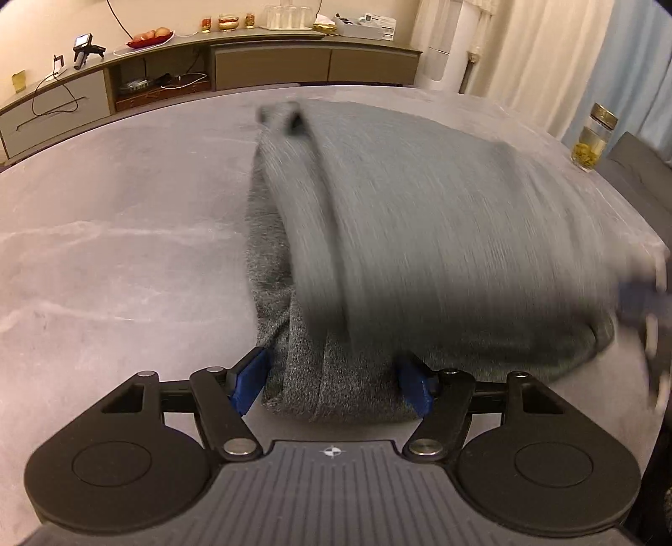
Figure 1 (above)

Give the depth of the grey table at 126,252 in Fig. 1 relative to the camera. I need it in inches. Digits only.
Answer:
6.7
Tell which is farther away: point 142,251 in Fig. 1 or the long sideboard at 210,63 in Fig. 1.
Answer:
long sideboard at 210,63 in Fig. 1
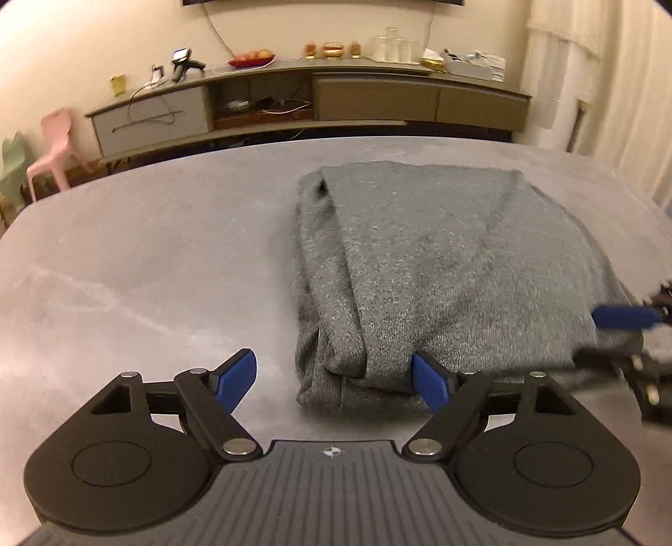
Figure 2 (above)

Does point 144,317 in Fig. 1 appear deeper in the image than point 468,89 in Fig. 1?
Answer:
no
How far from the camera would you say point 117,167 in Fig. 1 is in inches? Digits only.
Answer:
8.9
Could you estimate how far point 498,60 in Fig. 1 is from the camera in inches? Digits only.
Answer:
56.4
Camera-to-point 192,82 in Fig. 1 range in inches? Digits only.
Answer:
44.7
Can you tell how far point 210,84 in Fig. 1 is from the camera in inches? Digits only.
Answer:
45.7
